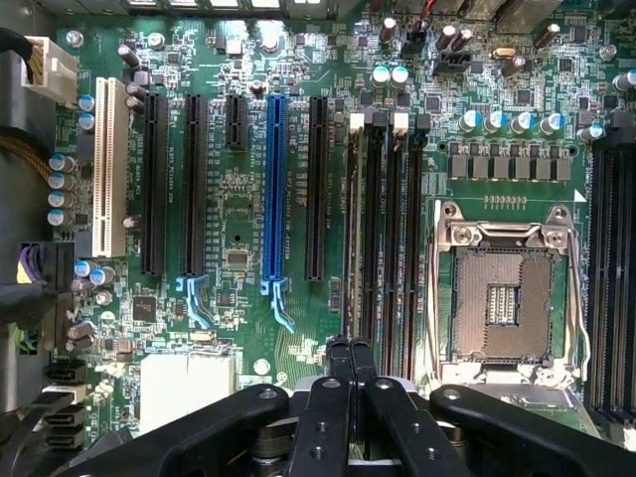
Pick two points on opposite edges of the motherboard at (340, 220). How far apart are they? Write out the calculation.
Actual span ≈ 27.1 cm
Endpoints: (55, 226), (588, 215)
Span in the image = √((588 − 55)² + (226 − 215)²) = 533 px
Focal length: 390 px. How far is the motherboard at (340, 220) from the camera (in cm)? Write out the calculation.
Depth = focal length × actual span / span in the image = 390 × 27.1 / 533 = 19.8 cm
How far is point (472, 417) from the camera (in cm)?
9.5
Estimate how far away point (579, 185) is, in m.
0.196
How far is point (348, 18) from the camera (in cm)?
19.7
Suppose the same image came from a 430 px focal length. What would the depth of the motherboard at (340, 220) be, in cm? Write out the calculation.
Depth = focal length × actual span / span in the image = 430 × 27.1 / 533 = 21.9 cm
